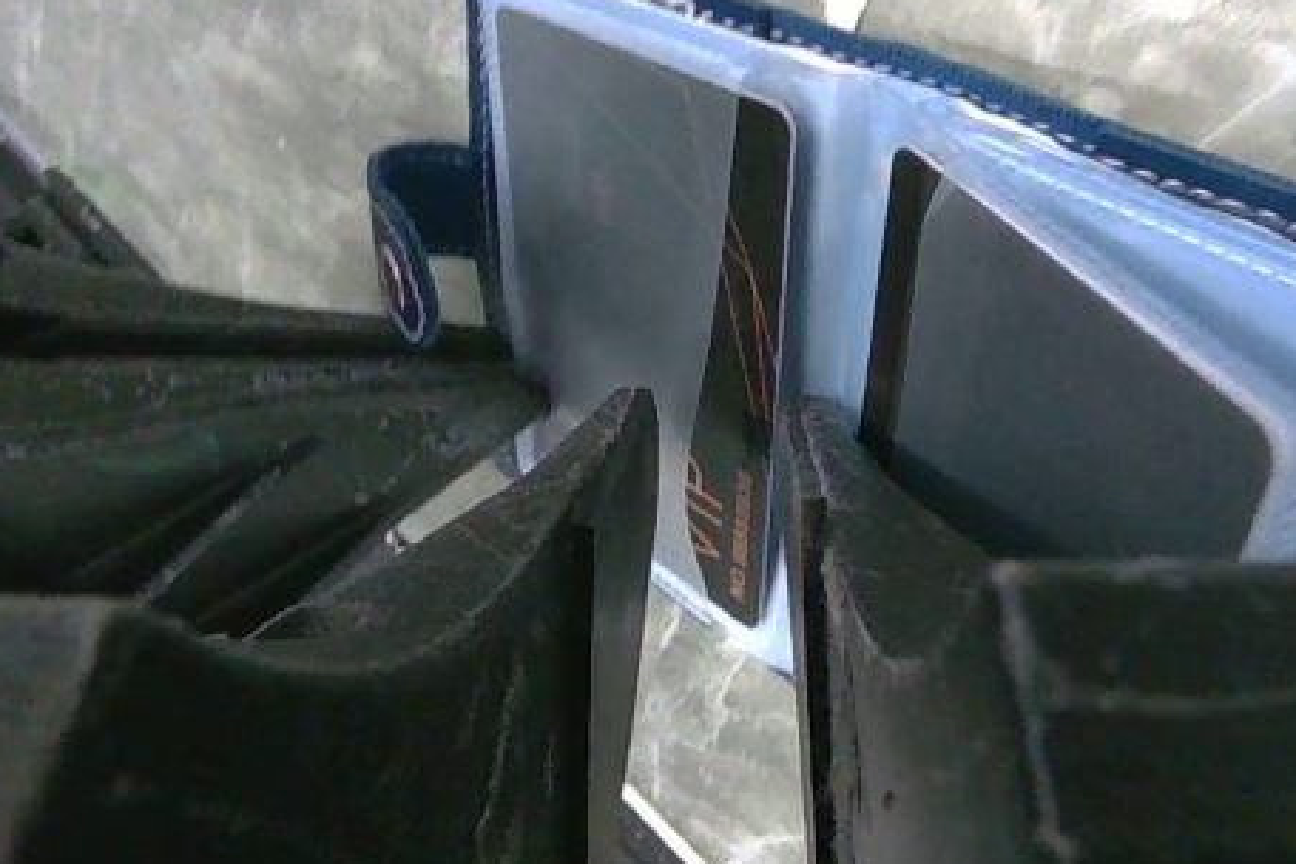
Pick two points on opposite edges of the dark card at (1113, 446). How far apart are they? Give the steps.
Real size: about 4.7 cm
Opposite edges: (877, 309), (1248, 525)
Size in the image = sqrt((1248 - 877)^2 + (525 - 309)^2) = 429 px
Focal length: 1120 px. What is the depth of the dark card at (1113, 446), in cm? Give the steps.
Distance = focal length * real size / size in the image = 1120 * 4.7 / 429 = 12.3 cm
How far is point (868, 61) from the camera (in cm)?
12.7
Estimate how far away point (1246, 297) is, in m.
0.10
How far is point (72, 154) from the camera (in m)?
0.32
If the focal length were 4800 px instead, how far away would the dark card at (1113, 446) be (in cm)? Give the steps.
Distance = focal length * real size / size in the image = 4800 * 4.7 / 429 = 52.6 cm
